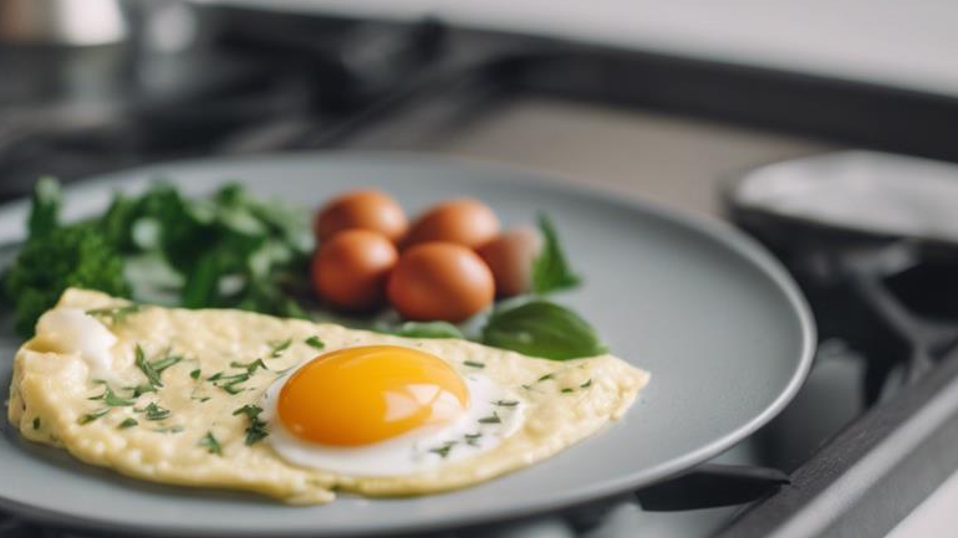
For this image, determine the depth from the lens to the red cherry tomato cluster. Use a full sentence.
The z-distance from the camera to the red cherry tomato cluster is 61.8 centimetres.
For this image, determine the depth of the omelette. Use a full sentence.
The z-distance from the camera to the omelette is 53.4 centimetres.
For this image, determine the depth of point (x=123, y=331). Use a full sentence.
The z-distance from the camera to point (x=123, y=331) is 58.3 centimetres.
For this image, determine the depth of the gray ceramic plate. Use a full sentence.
The z-distance from the camera to the gray ceramic plate is 62.4 centimetres.
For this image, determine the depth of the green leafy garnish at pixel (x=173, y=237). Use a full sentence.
The z-distance from the camera to the green leafy garnish at pixel (x=173, y=237) is 65.3 centimetres.
